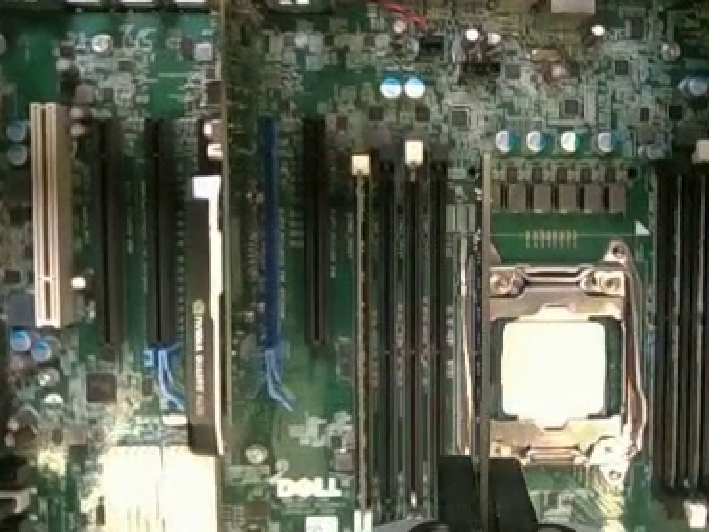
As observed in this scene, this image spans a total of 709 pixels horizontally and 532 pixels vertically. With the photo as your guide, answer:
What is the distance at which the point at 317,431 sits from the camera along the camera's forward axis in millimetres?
314

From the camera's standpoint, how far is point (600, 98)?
0.301 m

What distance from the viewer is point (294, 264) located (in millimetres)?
310

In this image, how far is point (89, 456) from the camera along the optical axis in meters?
0.317

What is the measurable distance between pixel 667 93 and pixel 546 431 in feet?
0.486

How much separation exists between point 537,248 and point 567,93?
2.55 inches

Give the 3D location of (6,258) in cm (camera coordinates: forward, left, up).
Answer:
(31.0, 13.7, 0.3)

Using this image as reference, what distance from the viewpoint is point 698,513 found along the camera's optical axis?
0.295 m

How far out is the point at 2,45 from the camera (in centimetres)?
30.6

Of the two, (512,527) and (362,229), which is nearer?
(512,527)

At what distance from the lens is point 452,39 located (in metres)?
0.300

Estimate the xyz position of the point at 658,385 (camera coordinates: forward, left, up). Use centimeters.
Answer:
(30.4, -12.6, -4.9)

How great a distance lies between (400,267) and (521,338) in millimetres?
57

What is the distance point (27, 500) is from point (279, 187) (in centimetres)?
16.2

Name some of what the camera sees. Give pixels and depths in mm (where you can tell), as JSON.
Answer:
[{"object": "ram", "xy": [483, 277]}, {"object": "processor socket", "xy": [552, 365], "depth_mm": 301}]

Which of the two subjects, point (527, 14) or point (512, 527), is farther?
point (527, 14)

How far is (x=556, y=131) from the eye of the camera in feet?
0.990

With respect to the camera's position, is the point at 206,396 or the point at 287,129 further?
the point at 287,129
